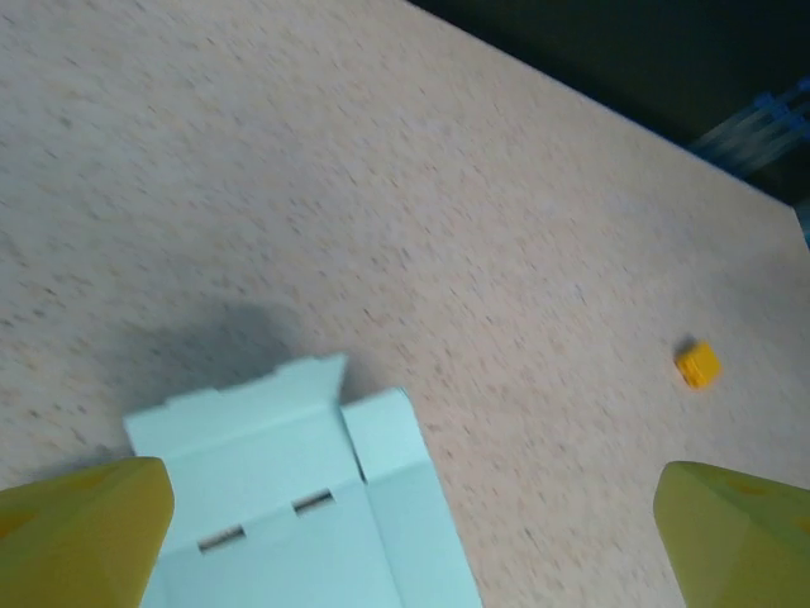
Figure out the distance from the fingertips to the small yellow studded brick at pixel 699,364. Report lengths in centimetres. A rough figure will do. Say it as you would aloud.
Answer:
Forty-four centimetres
